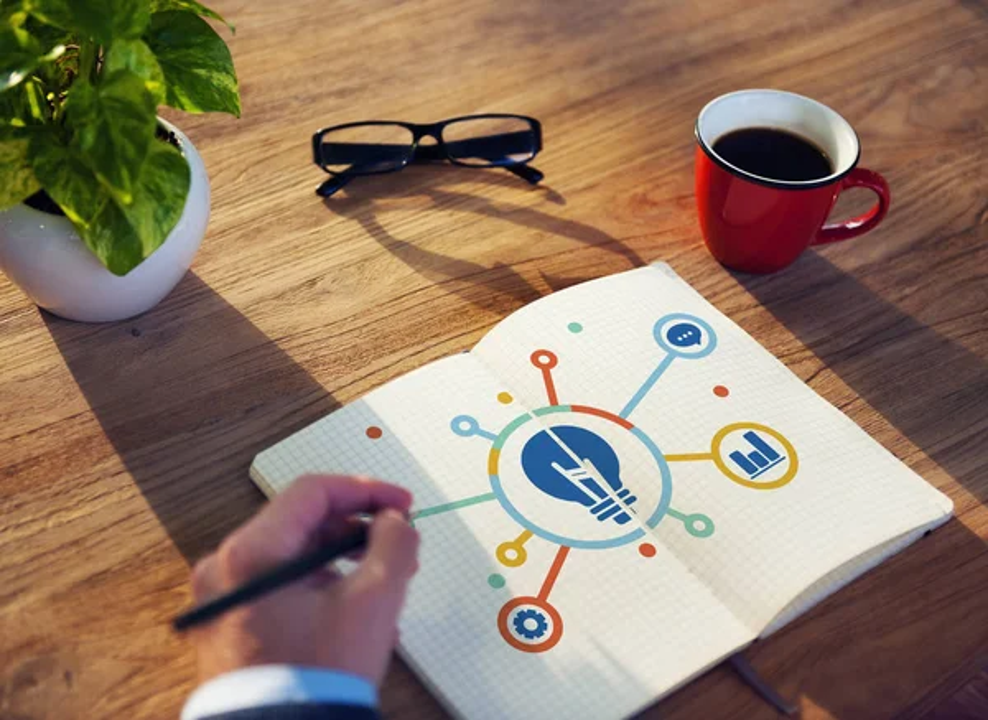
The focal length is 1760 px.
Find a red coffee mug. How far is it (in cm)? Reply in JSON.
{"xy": [769, 201], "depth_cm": 92.3}
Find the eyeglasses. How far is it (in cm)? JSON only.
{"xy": [407, 147], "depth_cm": 101.2}
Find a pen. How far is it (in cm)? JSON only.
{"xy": [272, 579], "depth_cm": 70.9}
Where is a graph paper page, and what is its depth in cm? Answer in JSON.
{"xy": [713, 440], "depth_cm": 86.4}
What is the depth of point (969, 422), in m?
0.898
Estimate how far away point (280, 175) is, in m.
0.998
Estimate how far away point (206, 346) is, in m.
0.902
